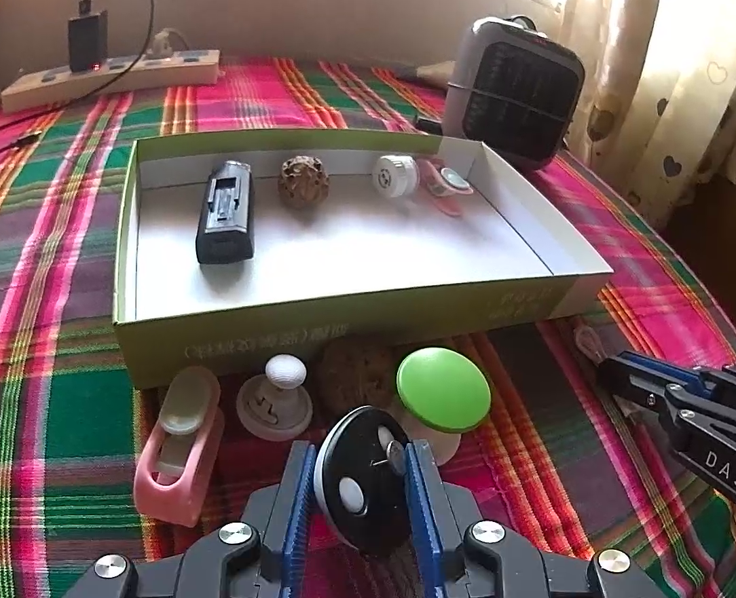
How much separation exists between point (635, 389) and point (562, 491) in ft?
0.210

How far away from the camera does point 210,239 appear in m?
0.178

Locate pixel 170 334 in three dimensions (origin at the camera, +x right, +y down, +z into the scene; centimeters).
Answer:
(-6.2, 1.0, 12.1)

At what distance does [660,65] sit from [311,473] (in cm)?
97.5

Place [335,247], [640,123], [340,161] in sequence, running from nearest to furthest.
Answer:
[335,247]
[340,161]
[640,123]

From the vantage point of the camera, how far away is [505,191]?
11.07 inches

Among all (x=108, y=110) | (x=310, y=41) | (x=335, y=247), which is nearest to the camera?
(x=335, y=247)

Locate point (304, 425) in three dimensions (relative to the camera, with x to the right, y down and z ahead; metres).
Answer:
(-0.021, 0.042, 0.133)

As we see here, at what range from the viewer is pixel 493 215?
0.937ft

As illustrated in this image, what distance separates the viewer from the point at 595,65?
484 mm

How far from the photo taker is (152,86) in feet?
1.171

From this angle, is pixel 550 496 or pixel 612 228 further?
pixel 612 228

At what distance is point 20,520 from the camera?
8.9 centimetres

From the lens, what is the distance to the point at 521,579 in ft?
0.188

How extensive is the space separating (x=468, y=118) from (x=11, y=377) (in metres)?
0.369

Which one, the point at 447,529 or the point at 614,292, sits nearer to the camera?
the point at 447,529

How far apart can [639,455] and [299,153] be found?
259mm

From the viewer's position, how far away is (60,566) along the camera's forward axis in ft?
0.277

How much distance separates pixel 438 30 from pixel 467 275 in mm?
533

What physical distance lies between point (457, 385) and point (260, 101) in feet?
1.111

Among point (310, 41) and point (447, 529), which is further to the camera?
point (310, 41)

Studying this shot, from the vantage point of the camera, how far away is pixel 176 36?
0.403m

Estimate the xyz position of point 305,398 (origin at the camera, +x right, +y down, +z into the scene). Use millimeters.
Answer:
(-21, 34, 139)
